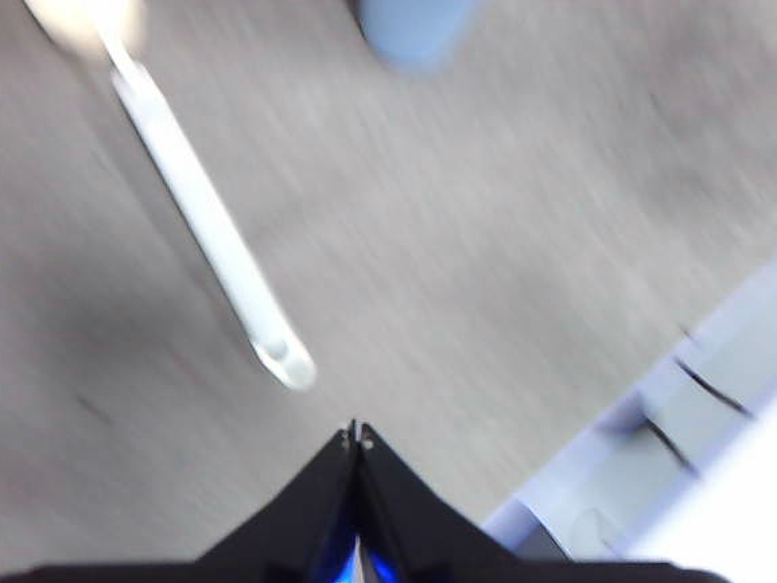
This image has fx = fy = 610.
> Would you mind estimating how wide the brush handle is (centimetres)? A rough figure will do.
2 cm.
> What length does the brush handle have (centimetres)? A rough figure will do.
19 cm.
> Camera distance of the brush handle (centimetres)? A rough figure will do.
30 cm.
